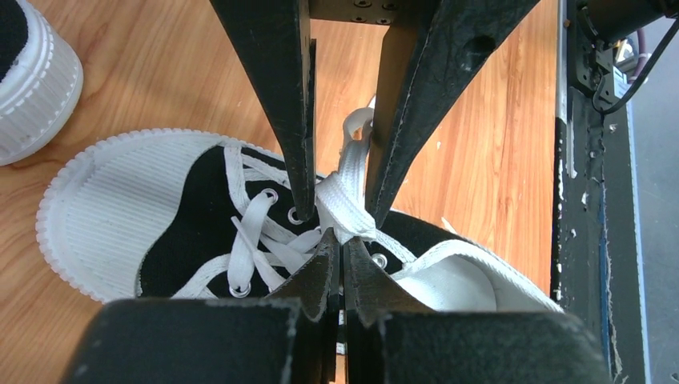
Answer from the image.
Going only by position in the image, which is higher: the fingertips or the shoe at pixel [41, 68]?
the shoe at pixel [41, 68]
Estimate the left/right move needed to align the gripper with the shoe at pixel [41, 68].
11.7 cm to the left
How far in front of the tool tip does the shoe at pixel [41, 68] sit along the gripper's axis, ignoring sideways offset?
4.1 cm
